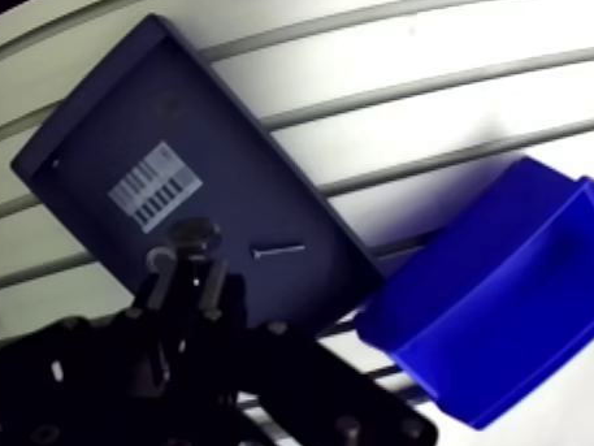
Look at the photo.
distance between the thin small screw located at [278, 250] and the point at [455, 24]:
180 mm
the thin small screw located at [278, 250] camera distance:
311 mm
viewer distance to the point at [455, 24]:
277 mm
